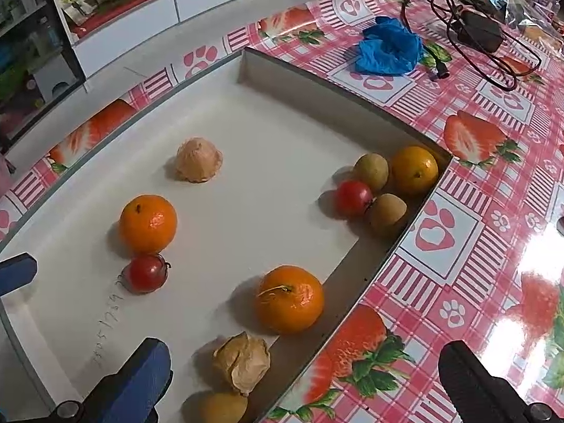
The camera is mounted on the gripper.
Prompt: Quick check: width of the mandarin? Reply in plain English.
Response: Just about 36 mm.

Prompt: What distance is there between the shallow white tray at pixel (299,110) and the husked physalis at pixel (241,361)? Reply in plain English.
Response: Approximately 206 mm.

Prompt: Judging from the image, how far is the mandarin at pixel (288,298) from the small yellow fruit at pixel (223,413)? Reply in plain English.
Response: Close to 66 mm.

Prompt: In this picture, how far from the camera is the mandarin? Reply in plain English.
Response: That's 158 mm.

